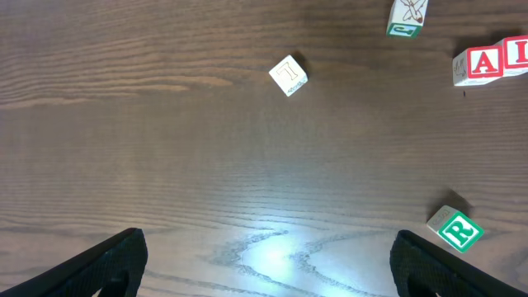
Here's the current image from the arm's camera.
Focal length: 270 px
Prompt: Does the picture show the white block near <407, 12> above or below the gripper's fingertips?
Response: Above

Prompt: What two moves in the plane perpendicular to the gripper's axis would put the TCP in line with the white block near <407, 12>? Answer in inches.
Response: 5.5 in right, then 3.0 in up

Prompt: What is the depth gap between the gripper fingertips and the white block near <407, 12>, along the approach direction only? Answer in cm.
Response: Around 22.5 cm

